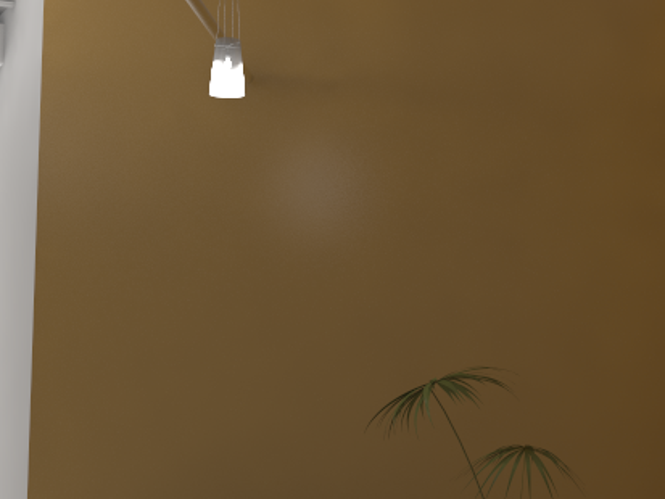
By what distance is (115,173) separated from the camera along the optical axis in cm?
916

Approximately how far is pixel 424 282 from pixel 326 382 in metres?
0.88

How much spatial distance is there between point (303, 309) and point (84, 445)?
1.62 metres

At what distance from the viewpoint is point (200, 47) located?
9.19m

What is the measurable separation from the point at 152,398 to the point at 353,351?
130cm

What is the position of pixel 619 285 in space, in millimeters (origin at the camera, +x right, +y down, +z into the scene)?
(1781, 225, 8835)

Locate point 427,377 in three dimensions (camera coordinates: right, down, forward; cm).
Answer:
(59, 80, 888)

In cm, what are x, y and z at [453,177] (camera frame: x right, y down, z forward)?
(76, -45, 898)

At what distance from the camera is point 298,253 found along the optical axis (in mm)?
9020

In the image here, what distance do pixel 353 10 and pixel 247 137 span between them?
1.06 m

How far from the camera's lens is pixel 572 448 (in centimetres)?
878

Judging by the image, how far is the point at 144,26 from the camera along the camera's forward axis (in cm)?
923

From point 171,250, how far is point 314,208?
949 mm

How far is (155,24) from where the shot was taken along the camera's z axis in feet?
30.3

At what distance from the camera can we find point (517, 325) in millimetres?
8866

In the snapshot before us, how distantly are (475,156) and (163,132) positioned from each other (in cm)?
200

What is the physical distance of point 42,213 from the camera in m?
9.18

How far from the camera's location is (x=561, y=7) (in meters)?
9.01
